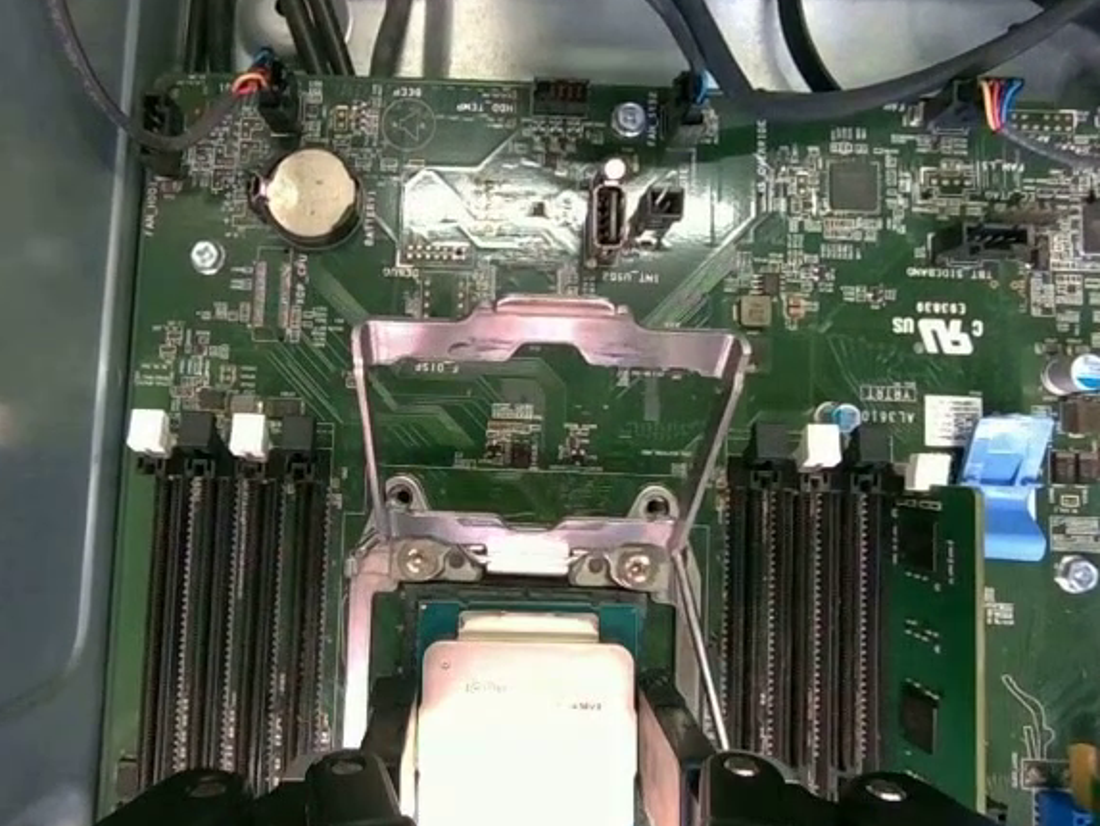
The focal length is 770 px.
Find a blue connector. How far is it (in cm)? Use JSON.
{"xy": [1008, 448], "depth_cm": 16.1}
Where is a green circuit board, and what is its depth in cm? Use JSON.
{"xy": [795, 246], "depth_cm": 17.2}
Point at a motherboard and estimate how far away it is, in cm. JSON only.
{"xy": [889, 271], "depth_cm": 17.1}
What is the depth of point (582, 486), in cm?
16.7
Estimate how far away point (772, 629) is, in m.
0.161
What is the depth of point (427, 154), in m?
0.174
